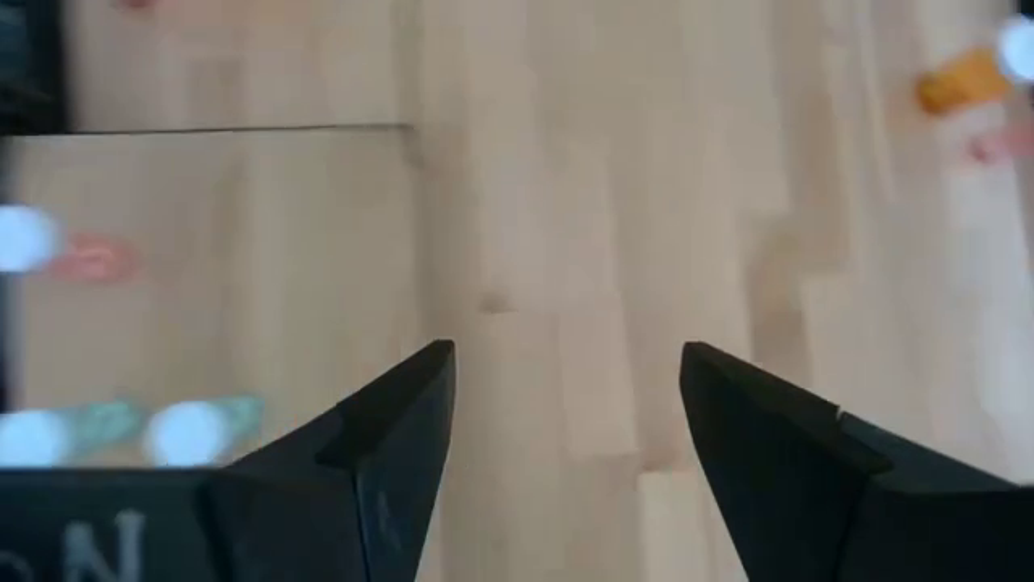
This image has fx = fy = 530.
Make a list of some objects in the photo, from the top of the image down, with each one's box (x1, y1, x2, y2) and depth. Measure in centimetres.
1. orange bottle with white cap: [916, 16, 1034, 115], 37.3 cm
2. red translucent object: [48, 234, 137, 283], 26.1 cm

